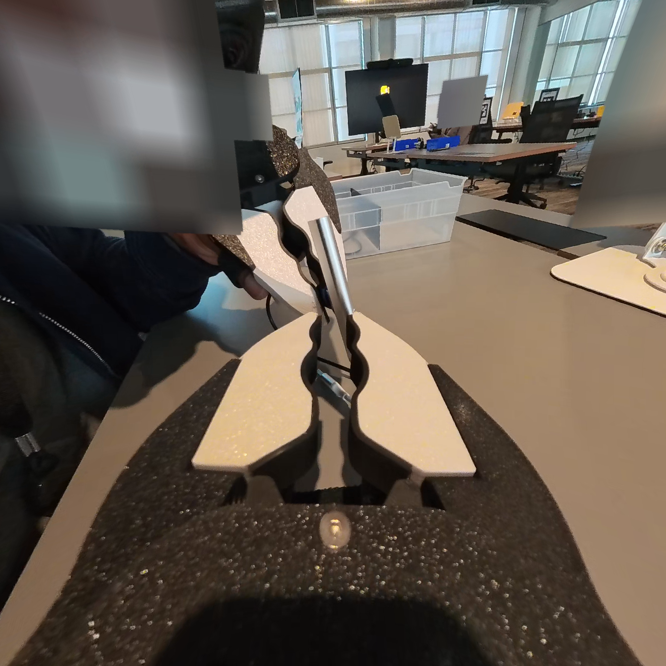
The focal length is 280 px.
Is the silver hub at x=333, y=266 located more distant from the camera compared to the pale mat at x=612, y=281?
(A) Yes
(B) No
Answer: B
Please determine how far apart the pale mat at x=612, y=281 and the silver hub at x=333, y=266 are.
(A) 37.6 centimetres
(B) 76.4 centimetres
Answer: A
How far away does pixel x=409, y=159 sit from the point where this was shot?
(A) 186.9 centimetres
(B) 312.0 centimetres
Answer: B
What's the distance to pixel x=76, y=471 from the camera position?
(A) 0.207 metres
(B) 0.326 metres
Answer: A
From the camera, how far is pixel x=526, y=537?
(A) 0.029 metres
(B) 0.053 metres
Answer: B
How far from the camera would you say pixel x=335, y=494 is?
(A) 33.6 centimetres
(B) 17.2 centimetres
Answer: B
